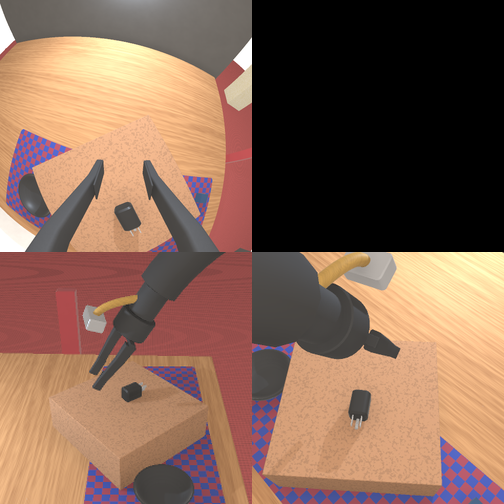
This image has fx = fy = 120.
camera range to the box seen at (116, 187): 0.167 metres.
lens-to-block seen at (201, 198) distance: 0.219 metres.
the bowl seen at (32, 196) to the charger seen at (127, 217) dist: 0.260 metres.
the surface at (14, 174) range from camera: 0.205 metres.
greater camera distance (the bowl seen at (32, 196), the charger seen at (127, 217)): The bowl.
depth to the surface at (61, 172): 0.163 metres.
